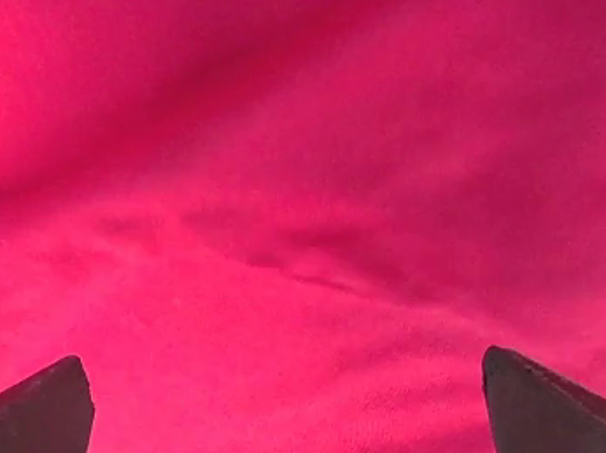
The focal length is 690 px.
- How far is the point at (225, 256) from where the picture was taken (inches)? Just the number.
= 8.2
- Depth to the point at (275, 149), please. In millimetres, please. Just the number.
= 191
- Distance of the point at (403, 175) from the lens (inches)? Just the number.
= 7.6
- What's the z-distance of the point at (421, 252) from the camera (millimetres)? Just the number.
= 200
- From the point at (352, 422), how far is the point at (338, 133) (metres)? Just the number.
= 0.099
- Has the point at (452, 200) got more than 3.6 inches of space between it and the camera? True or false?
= true
